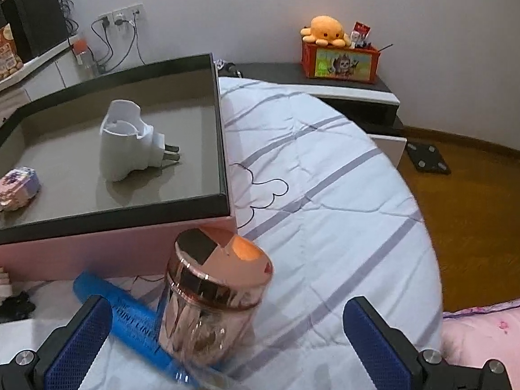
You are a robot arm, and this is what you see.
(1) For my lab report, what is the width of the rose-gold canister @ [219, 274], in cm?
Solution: 4.0 centimetres
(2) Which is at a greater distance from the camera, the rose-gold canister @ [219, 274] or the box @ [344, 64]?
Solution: the box
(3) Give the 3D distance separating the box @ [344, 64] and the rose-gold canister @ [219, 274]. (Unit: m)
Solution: 1.195 metres
